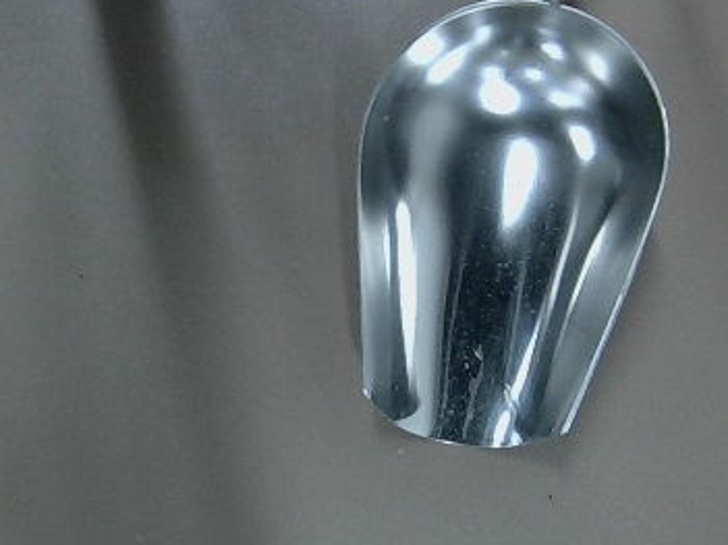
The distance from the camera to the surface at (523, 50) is 0.306 m.
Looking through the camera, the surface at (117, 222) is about 0.346 m away.
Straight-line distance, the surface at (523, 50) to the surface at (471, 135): 0.030 m.
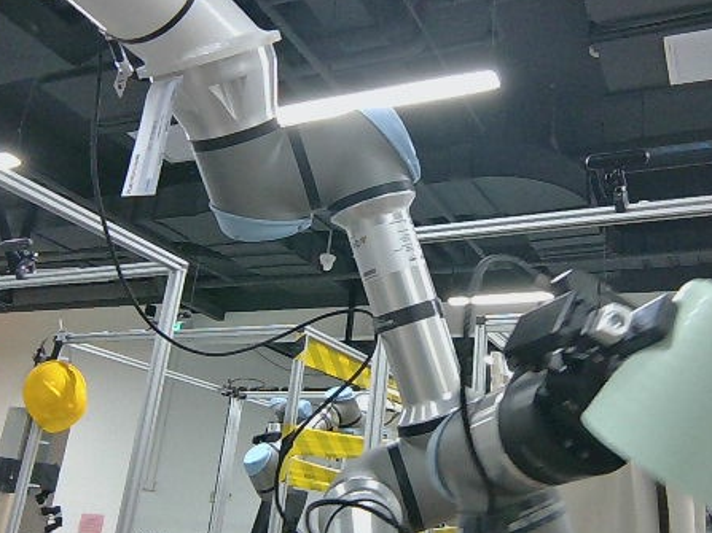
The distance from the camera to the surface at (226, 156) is 0.894 m.
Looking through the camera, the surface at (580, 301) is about 0.461 m away.
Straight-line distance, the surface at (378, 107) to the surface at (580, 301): 0.551 m.
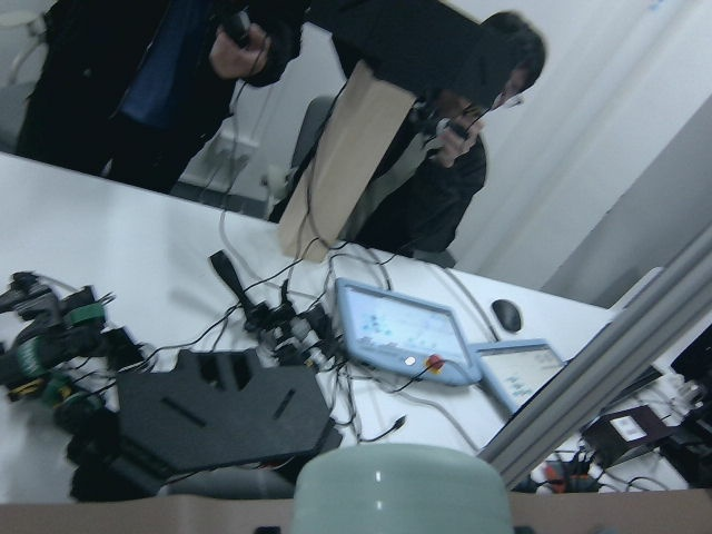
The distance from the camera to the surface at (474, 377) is 1.015 m.
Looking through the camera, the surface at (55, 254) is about 0.809 m away.
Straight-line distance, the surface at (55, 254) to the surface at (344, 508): 0.825 m.
